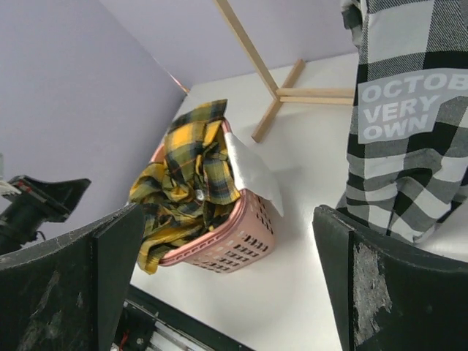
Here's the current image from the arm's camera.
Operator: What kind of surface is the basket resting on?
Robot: A plain white, flat surface
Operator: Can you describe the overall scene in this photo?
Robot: A pink basket holding a yellow-and-black plaid garment sits on a white surface, with a wooden frame behind it. A dark garment with pale lettering hangs at the right. Dark gripper fingers reach in from the lower left and lower right.
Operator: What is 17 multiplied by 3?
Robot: 17 multiplied by 3 is 51.
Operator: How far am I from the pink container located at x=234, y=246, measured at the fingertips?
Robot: about 342 mm
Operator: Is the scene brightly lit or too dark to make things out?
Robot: The scene is lit well enough to make things out clearly.
